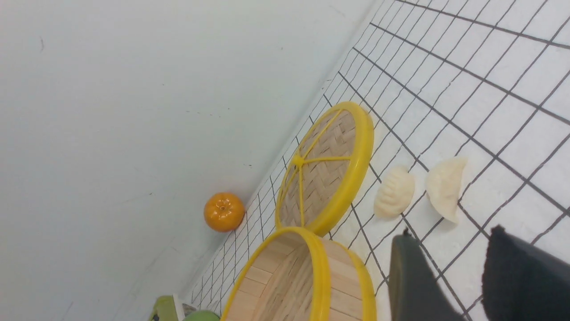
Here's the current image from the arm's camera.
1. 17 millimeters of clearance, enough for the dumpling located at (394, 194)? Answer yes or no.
No.
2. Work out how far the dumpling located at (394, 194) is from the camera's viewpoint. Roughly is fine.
39 centimeters.
